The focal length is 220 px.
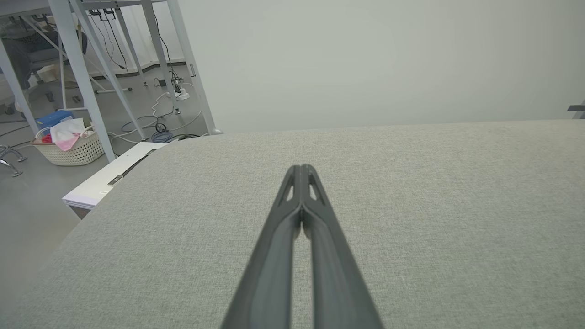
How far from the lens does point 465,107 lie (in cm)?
65.9

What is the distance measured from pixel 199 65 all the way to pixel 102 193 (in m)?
0.490

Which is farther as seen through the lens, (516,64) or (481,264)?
(516,64)

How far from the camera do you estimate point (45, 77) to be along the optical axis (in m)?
1.957

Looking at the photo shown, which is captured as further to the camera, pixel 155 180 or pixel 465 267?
pixel 155 180

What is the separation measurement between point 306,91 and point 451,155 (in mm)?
427

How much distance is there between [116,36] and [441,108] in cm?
282.6

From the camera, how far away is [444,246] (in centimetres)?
22.5

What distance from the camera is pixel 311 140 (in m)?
0.423

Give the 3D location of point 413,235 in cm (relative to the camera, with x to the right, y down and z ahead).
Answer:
(13.2, 8.6, 23.9)

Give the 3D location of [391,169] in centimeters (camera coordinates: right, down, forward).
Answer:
(14.5, 2.0, 32.6)

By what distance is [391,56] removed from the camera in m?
0.591

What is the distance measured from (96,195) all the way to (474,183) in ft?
3.003

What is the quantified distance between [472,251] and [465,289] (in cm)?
4.3

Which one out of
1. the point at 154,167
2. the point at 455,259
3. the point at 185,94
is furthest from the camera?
the point at 185,94

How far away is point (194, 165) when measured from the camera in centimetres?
39.1

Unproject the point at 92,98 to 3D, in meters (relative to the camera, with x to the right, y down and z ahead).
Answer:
(-0.827, -0.237, 0.887)

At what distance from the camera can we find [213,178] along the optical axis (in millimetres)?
351

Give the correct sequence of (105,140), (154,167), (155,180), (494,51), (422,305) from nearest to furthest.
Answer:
1. (422,305)
2. (155,180)
3. (154,167)
4. (494,51)
5. (105,140)

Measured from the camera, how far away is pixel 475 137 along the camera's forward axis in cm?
38.9

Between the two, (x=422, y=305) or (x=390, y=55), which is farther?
(x=390, y=55)

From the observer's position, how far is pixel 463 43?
1.830ft

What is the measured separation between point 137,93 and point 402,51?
7.760 ft
